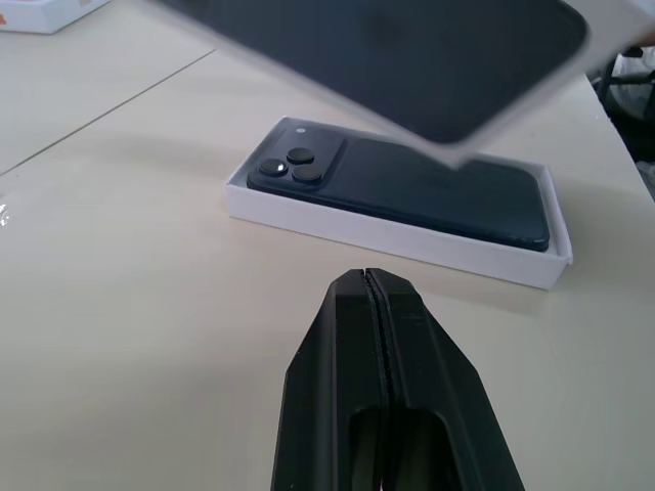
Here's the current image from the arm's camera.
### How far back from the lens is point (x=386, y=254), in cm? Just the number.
19.5

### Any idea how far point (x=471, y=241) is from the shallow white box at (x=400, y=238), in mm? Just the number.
31

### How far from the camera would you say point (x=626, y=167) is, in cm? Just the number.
28.2

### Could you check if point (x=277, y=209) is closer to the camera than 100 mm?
No

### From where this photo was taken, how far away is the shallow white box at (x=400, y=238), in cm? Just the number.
18.4

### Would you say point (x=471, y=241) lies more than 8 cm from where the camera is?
Yes

